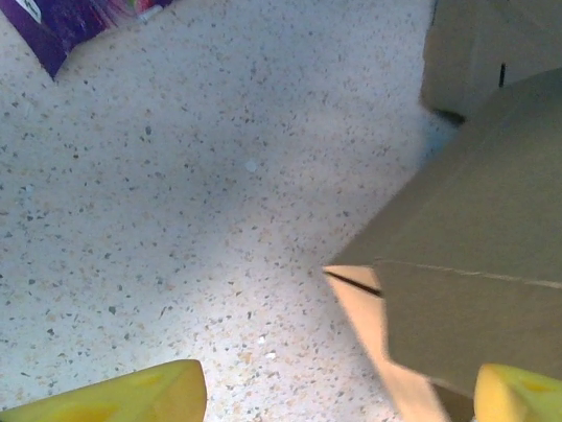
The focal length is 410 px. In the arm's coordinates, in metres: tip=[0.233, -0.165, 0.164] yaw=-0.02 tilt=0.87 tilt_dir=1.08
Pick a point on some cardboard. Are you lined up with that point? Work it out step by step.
Cardboard: pixel (446, 273)
Where the gripper would land if lowered straight down: (209, 362)
Error right in the image ≈ 0.064 m
Error up in the image ≈ 0.037 m
Image right, in the arm's axes = (cos(yaw), sin(yaw)) = (cos(-0.02), sin(-0.02)) = (1.000, -0.020)
Image up, in the arm's axes = (-sin(yaw), cos(yaw)) = (0.020, 1.000)
Move = error right × image right + error up × image up = 0.064 × (1.000, -0.020) + 0.037 × (0.020, 1.000) = (0.065, 0.036) m
New position = tip + move = (0.233, -0.165) + (0.065, 0.036) = (0.298, -0.129) m
Length of the move = √(0.065² + 0.036²) = 0.074 m
Lined up (within 0.02 m)? 0.074 ≥ 0.02, so no
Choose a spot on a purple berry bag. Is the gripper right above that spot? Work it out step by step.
Purple berry bag: pixel (56, 17)
Where the gripper would land if lowered straight down: (209, 362)
Error right in the image ≈ -0.097 m
Error up in the image ≈ 0.169 m
Image right, in the arm's axes = (cos(yaw), sin(yaw)) = (cos(-0.02), sin(-0.02)) = (1.000, -0.020)
Image up, in the arm's axes = (-sin(yaw), cos(yaw)) = (0.020, 1.000)
Move = error right × image right + error up × image up = -0.097 × (1.000, -0.020) + 0.169 × (0.020, 1.000) = (-0.094, 0.171) m
New position = tip + move = (0.233, -0.165) + (-0.094, 0.171) = (0.139, 0.006) m
Length of the move = √((-0.094)² + 0.171²) = 0.195 m
Lined up (within 0.02 m)? 0.195 ≥ 0.02, so no
